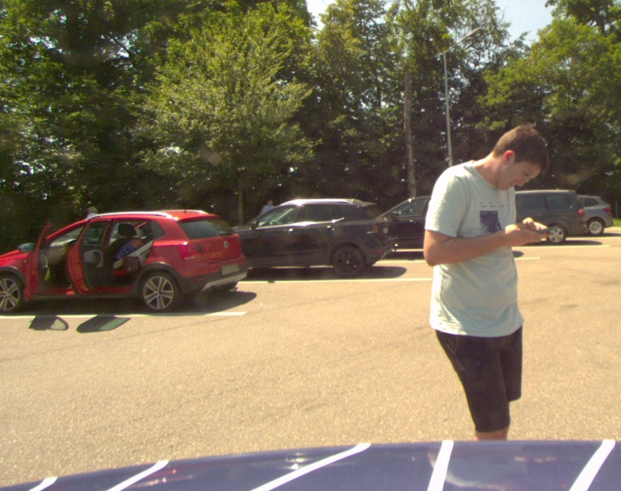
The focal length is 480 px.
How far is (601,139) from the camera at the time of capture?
23.8 metres

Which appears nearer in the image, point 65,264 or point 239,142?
point 65,264

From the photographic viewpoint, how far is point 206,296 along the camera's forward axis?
7.86 meters

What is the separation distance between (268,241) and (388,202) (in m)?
15.5

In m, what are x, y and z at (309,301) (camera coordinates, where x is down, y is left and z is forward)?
(0.93, -0.09, 8.47)

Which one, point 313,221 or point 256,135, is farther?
point 256,135

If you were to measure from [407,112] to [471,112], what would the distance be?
3.90 meters

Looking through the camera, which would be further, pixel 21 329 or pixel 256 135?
pixel 256 135

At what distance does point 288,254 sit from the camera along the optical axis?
1006 centimetres

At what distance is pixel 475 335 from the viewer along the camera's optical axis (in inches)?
73.1

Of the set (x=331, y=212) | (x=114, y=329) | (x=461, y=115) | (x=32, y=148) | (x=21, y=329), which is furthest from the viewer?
(x=461, y=115)

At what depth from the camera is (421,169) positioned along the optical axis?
1027 inches

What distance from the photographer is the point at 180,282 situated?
7.66m

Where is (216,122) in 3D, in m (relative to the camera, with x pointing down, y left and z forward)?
(-4.08, 2.82, 16.90)

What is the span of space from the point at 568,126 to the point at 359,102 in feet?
41.1

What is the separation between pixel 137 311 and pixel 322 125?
55.9ft

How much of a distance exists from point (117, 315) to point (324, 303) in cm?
321

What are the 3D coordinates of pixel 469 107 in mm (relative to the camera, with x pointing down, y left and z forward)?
(-8282, -9534, 26926)

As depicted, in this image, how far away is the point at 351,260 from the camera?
32.9 ft

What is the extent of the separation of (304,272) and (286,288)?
1.54 feet

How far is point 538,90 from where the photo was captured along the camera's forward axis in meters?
27.2

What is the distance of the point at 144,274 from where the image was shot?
780 centimetres

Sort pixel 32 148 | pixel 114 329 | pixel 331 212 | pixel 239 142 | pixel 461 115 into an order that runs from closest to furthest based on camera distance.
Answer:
pixel 114 329 < pixel 331 212 < pixel 239 142 < pixel 32 148 < pixel 461 115
